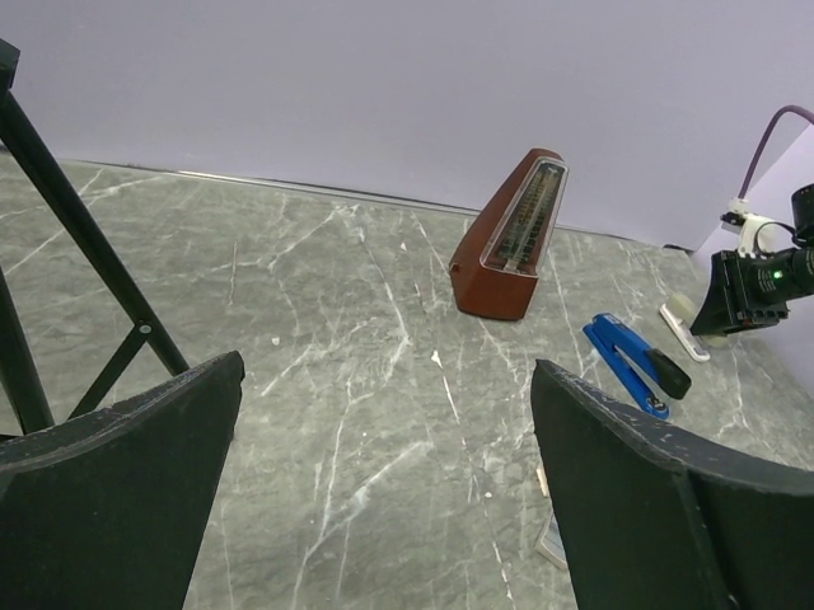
Can you tell how far the tripod is from the camera? Report lengths in mm. 204 mm
which way to nudge the arm for the tripod, left or right left
